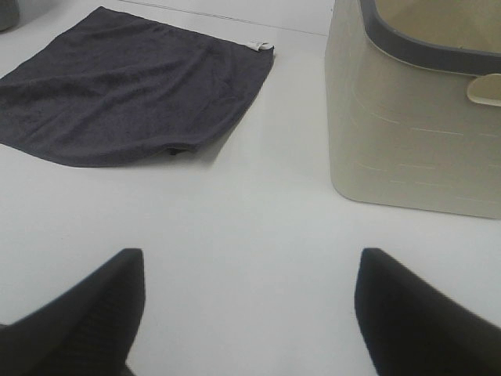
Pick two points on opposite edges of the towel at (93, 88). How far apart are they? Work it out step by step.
Real size: about 32.8 cm
Endpoints: (11, 70), (239, 120)
Size in pixels = sqrt((239 - 11)^2 + (120 - 70)^2) = 233 px
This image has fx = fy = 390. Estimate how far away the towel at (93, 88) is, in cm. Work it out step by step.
Distance from the camera = focal length * real size / size in pixels = 390 * 32.8 / 233 = 54.9 cm
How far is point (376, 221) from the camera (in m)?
0.440
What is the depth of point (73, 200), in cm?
42.5
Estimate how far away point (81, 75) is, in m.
0.549
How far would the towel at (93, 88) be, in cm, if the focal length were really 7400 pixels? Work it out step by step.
Distance from the camera = focal length * real size / size in pixels = 7400 * 32.8 / 233 = 1041.7 cm
